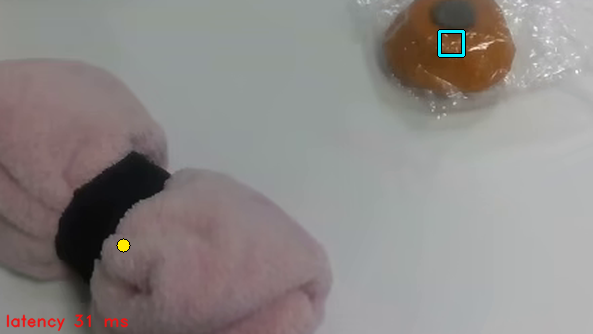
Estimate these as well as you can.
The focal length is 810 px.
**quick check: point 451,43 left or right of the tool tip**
Right.

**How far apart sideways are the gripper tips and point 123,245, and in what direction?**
0.068 m left.

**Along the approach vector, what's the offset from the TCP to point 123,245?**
~0.167 m.

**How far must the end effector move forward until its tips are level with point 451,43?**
~0.306 m.

